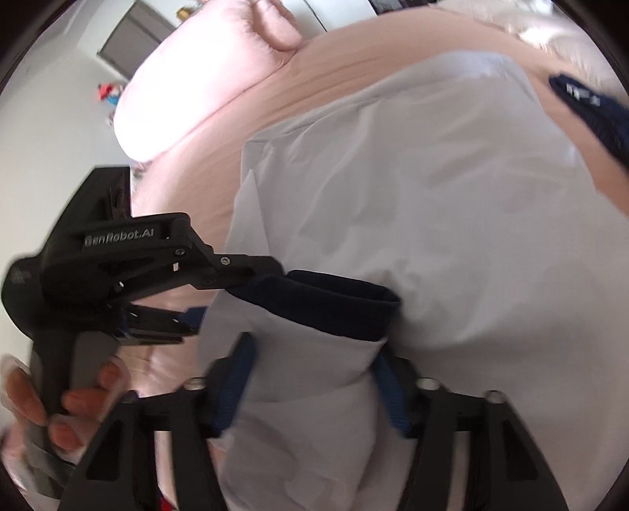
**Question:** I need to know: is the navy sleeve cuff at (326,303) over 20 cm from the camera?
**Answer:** nope

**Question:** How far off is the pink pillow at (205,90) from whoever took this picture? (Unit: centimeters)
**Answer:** 55.4 cm

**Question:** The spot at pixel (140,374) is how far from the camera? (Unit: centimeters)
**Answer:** 22.3 cm

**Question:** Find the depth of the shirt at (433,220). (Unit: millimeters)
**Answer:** 131 mm

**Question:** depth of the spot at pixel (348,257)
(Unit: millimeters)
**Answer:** 150 mm

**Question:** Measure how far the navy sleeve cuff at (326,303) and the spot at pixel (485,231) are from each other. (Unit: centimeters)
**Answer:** 9.7 cm

